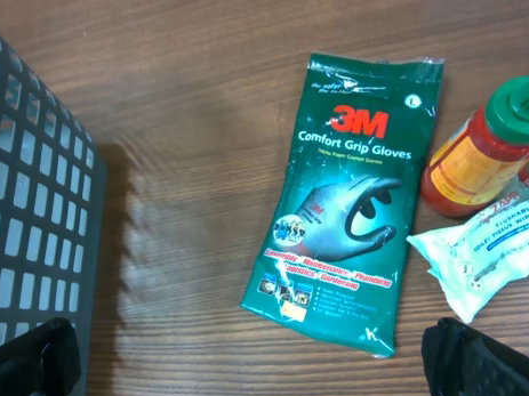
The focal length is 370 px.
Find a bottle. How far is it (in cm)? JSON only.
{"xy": [503, 135], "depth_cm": 22.4}
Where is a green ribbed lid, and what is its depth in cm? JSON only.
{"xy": [526, 112], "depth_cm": 21.2}
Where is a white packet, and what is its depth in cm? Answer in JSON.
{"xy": [482, 252], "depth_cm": 30.5}
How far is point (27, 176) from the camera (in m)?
0.289
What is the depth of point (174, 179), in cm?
41.8
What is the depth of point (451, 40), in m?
0.407
